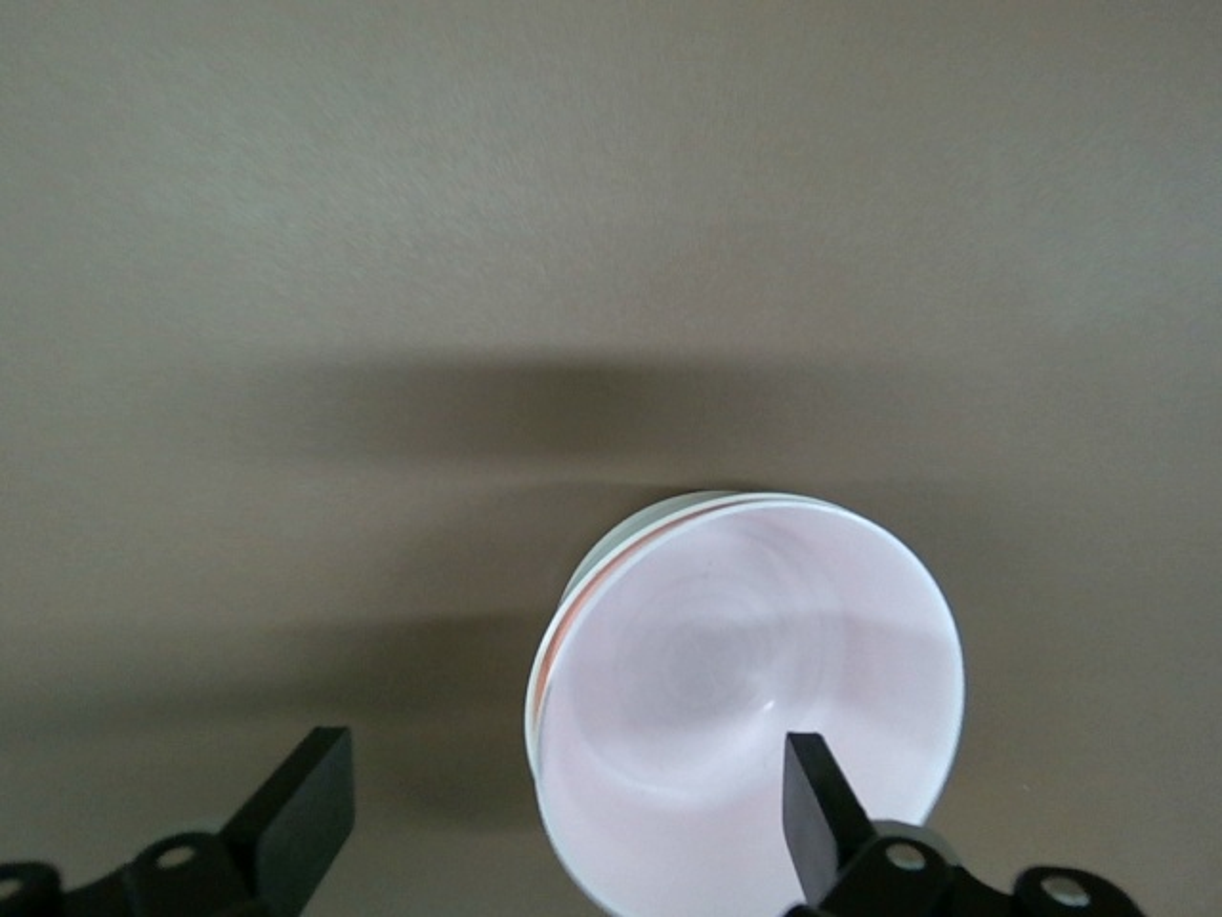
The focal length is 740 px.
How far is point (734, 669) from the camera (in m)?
0.247
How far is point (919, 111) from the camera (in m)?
0.221
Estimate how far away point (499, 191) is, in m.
0.206
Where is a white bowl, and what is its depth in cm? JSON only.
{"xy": [732, 621], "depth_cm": 24.3}
